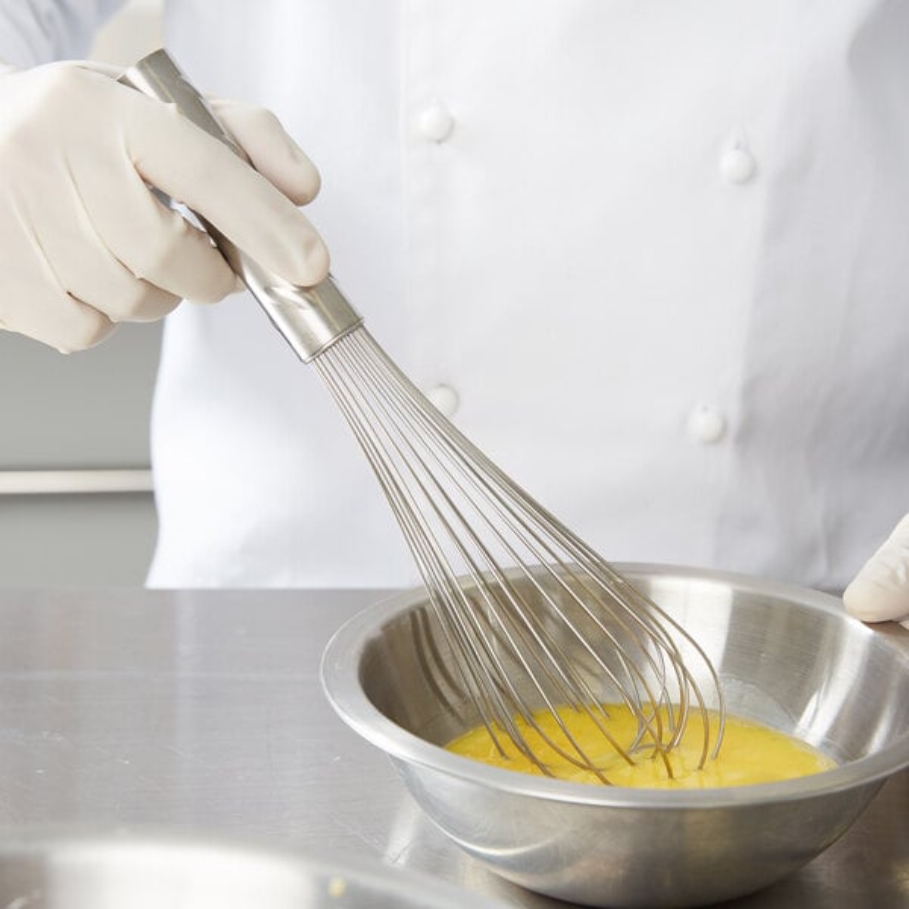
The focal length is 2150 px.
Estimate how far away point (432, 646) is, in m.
0.70
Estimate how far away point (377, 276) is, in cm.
88.4
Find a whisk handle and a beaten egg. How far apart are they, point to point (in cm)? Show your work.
Whisk handle: at (265, 287), depth ≈ 67.4 cm
Beaten egg: at (650, 768), depth ≈ 66.1 cm
Gap in the image plane ≈ 19.1 cm
Depth gap = 67.4 - 66.1 = 1.3 cm
Total distance = √(gap in the image plane² + depth gap²) = √(19.1² + 1.3²) = 19.1 cm
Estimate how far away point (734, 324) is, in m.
0.88
